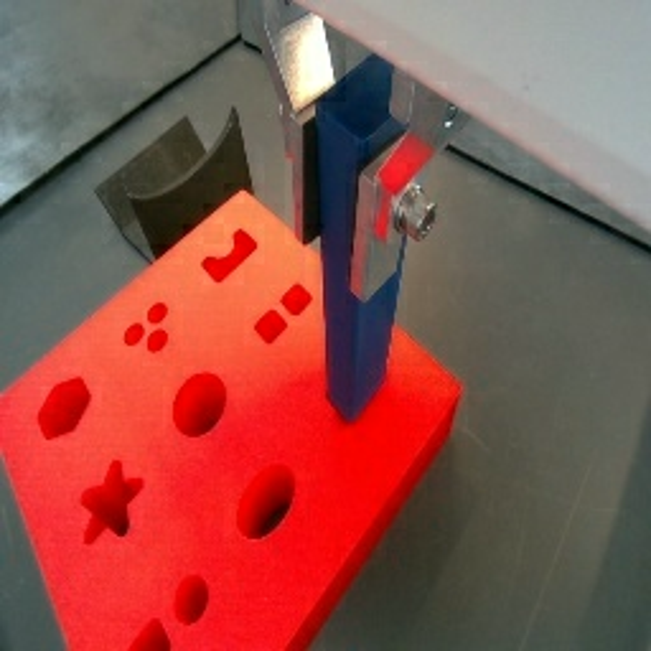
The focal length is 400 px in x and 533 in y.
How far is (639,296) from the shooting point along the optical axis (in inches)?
12.79

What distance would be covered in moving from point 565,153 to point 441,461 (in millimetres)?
240

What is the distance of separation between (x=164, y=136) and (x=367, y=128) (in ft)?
1.280

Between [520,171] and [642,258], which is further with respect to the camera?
[520,171]

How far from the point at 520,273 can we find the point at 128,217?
388mm

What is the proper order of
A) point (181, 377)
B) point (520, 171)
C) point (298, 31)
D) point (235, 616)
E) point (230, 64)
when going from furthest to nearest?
point (230, 64) > point (520, 171) > point (181, 377) > point (235, 616) > point (298, 31)

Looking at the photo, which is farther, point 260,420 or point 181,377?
point 181,377

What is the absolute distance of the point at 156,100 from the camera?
1.798 ft

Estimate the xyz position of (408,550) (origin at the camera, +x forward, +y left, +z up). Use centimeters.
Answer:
(25.3, -5.7, -10.6)

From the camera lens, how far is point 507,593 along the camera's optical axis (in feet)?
0.775

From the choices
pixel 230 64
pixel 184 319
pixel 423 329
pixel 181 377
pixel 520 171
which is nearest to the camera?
pixel 181 377

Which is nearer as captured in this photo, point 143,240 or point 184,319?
point 184,319

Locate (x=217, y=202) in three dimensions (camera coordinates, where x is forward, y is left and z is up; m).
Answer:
(0.401, 0.101, 0.095)

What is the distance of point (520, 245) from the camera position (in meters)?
0.363

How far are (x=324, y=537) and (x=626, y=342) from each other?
0.265 meters

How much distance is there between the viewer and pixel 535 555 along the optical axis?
24.4cm

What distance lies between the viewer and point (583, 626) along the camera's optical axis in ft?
0.739

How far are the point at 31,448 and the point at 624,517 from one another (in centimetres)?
38.1

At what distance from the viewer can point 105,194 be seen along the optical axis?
40.8 centimetres

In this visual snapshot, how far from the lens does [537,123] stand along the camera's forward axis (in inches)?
2.43

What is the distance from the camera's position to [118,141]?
1.676ft

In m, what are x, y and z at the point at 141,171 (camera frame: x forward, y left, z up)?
(0.426, 0.190, 0.126)

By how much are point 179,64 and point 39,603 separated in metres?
0.514
